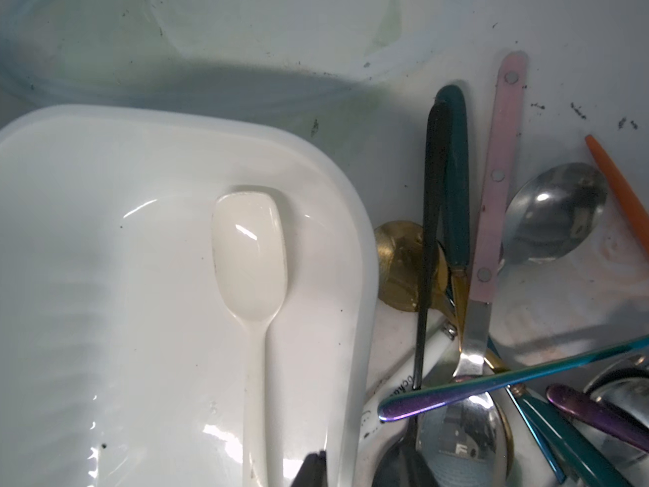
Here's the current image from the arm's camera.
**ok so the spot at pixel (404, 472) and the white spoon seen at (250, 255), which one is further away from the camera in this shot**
the white spoon seen at (250, 255)

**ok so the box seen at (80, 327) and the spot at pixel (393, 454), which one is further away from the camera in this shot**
the box seen at (80, 327)

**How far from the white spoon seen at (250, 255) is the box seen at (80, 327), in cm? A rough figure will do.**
10 centimetres

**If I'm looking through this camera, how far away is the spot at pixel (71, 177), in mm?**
168 millimetres

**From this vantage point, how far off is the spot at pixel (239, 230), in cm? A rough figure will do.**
18 centimetres

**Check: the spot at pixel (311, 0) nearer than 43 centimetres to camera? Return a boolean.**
true

